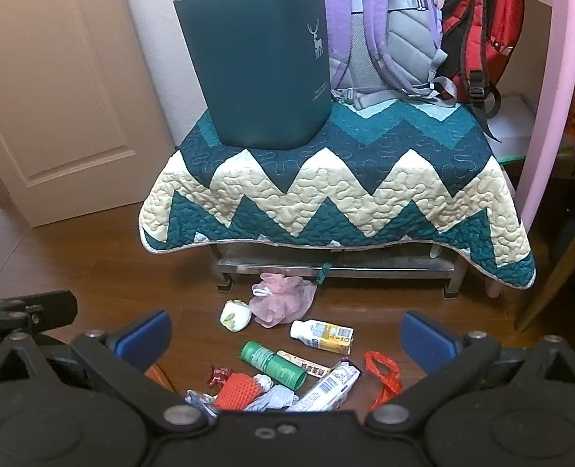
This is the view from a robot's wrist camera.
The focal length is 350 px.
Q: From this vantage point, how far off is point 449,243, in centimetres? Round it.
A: Looks like 64 centimetres.
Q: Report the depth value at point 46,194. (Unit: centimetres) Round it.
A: About 112 centimetres.
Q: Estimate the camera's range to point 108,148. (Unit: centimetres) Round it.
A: Around 104 centimetres.
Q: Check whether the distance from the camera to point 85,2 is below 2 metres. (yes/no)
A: Yes.
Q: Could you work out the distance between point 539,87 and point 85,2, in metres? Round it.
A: Roughly 1.33 metres in a straight line.
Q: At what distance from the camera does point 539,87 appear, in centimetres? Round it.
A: 78 centimetres or so.
